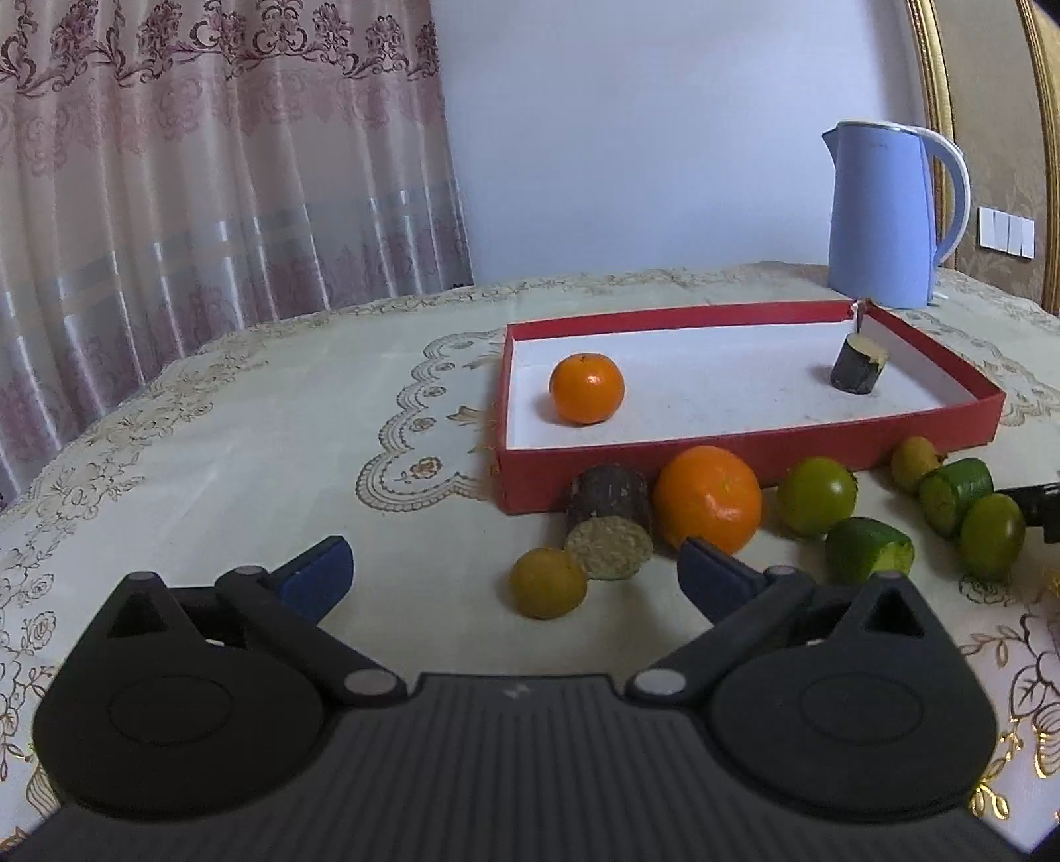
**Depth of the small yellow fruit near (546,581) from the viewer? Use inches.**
6.2in

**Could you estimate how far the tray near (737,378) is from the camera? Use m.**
0.316m

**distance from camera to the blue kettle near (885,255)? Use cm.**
44.1cm

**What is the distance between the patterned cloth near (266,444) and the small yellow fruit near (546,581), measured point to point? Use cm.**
24.4cm

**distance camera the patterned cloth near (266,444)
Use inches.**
12.4in

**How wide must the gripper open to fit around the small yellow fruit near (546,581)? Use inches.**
1.0in

